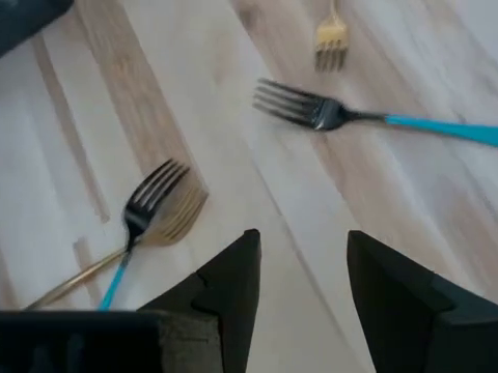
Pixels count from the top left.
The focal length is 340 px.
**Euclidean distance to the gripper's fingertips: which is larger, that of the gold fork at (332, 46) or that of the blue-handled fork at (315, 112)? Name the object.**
gold fork

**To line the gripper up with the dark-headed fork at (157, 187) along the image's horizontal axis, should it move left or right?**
left

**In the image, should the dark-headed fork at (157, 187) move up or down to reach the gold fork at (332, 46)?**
up

